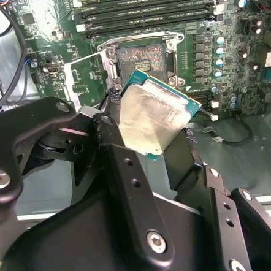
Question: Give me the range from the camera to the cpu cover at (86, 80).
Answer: around 12.3 inches

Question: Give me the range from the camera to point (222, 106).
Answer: around 13.2 inches

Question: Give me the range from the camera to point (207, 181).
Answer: around 4.3 inches

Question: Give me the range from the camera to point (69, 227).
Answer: around 2.4 inches

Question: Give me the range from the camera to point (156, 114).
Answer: around 5.7 inches

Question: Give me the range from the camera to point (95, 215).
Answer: around 2.7 inches

